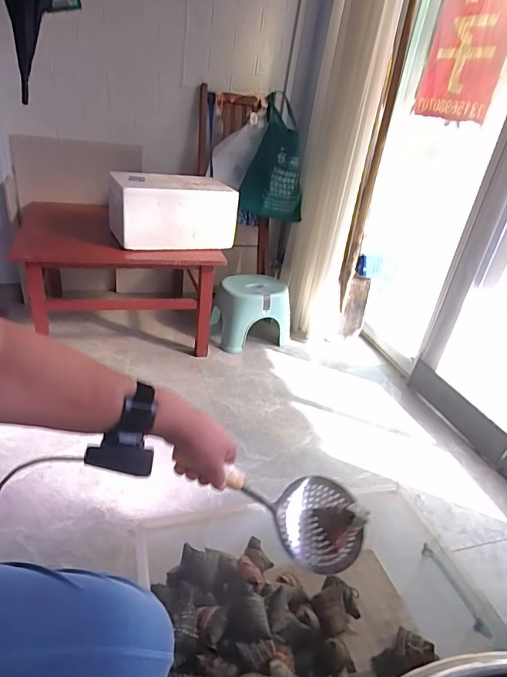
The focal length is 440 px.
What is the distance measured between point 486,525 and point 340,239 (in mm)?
1260

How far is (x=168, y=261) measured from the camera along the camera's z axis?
4.892 ft

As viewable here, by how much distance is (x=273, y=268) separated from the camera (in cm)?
238.0

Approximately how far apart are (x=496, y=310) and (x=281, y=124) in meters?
1.111

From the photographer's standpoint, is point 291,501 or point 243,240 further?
point 243,240

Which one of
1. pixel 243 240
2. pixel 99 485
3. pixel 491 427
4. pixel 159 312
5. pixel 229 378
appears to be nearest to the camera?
pixel 99 485

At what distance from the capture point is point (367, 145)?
1.772 m

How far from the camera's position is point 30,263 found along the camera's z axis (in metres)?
1.383

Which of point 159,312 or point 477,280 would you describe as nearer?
point 477,280

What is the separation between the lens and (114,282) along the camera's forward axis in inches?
83.48

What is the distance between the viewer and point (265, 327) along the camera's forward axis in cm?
200.7

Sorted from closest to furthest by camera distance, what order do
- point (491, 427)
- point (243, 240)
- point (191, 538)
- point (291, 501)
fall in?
point (291, 501) → point (191, 538) → point (491, 427) → point (243, 240)

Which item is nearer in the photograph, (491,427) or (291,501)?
(291,501)

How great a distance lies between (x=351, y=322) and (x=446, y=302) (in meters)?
0.469

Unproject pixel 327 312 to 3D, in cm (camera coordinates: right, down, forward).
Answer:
(33.5, -11.6, 201.2)

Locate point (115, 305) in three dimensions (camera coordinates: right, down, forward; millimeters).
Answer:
(-480, -113, 1510)

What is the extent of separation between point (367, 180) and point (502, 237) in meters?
0.593

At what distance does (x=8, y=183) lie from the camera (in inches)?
68.19

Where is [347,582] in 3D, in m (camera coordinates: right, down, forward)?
(0.204, 0.534, 0.950)

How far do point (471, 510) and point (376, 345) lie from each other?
0.870 m

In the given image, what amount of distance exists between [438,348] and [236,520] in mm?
1103

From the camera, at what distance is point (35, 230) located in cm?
165.0

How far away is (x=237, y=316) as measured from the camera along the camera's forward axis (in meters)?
1.764
